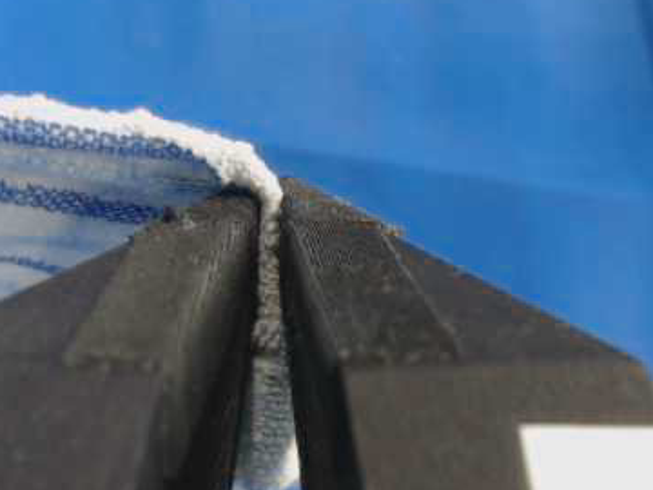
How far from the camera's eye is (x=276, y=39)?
1.172ft

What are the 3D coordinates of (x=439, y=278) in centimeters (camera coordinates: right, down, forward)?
(1.0, 0.3, 10.3)

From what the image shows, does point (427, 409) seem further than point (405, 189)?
No

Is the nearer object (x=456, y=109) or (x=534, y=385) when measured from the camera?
(x=534, y=385)

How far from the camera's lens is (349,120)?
357mm

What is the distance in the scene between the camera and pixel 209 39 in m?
0.346

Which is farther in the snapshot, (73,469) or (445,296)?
(445,296)

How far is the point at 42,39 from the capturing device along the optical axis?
1.061ft

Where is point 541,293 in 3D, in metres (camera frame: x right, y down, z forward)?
(0.065, 0.014, 0.358)

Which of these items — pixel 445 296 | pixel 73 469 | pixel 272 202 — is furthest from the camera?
pixel 272 202

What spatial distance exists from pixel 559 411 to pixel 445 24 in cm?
32.4

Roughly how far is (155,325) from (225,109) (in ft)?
0.839

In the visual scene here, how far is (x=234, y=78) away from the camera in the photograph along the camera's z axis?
0.345 m

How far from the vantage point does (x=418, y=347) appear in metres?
0.084

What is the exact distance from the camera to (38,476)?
6.9 cm

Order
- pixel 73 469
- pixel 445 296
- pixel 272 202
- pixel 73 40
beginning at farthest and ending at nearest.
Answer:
1. pixel 73 40
2. pixel 272 202
3. pixel 445 296
4. pixel 73 469

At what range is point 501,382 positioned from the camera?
0.078m

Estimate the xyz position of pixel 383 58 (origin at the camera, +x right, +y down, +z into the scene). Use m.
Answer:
(0.019, -0.060, 0.372)

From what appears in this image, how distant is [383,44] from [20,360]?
306 mm

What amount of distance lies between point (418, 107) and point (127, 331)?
290mm

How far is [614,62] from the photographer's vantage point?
1.357 feet

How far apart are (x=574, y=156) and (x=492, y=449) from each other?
0.325 metres

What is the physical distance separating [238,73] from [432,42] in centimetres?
7.4
